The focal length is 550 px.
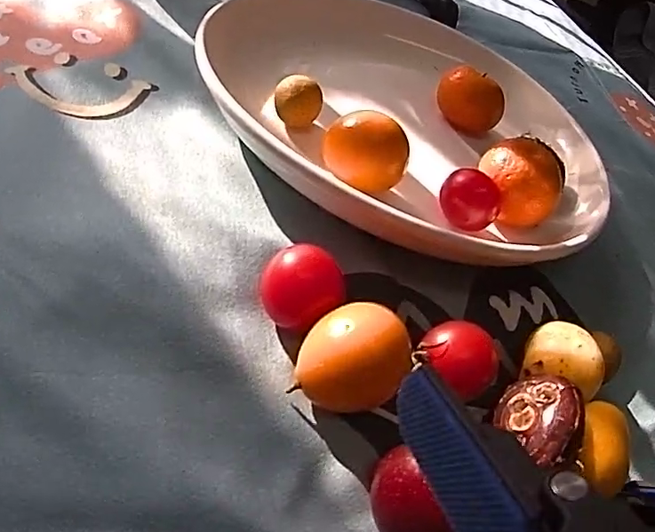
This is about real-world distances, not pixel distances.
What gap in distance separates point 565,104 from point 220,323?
387mm

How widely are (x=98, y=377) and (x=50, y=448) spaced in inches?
1.15

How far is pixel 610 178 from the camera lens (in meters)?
0.373

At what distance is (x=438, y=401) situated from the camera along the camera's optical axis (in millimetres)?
107

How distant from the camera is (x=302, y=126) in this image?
0.274m

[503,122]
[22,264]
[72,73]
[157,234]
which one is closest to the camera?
[22,264]

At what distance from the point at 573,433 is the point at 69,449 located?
15.9 centimetres

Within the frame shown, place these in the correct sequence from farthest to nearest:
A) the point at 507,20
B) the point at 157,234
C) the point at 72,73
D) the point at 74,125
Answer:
the point at 507,20
the point at 72,73
the point at 74,125
the point at 157,234

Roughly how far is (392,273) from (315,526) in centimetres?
11.2

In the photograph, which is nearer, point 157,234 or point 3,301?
point 3,301

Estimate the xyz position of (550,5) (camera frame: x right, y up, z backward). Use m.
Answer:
(0.339, 0.345, -0.667)

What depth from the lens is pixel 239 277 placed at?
20.6 centimetres

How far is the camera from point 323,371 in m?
0.170

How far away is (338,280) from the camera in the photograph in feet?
0.647

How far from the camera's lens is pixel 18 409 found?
0.142m

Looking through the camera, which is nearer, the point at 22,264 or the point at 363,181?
the point at 22,264

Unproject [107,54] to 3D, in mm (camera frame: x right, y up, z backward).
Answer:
(-124, 123, -280)

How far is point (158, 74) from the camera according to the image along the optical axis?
0.285m

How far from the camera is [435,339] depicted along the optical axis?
7.72 inches

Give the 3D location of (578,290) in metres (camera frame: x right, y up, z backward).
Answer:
(0.138, -0.016, -0.275)

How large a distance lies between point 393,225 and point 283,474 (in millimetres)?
101

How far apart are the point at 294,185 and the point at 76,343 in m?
0.110

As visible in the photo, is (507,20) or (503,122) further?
(507,20)
